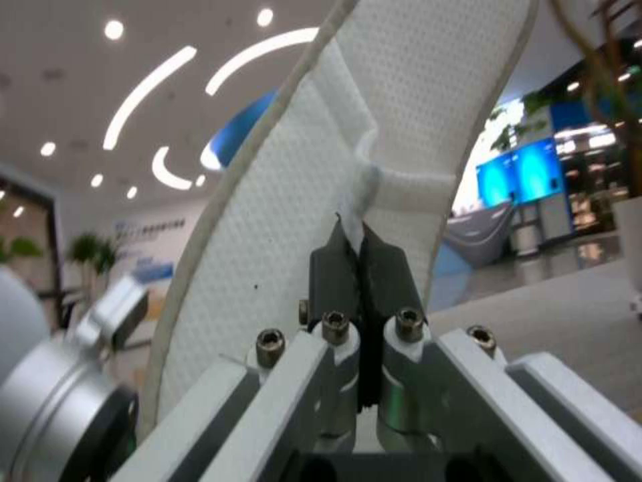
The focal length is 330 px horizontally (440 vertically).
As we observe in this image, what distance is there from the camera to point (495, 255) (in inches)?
242.55

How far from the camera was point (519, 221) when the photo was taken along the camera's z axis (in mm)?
6418

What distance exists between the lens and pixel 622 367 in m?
1.176

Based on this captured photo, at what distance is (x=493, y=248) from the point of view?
6135 mm
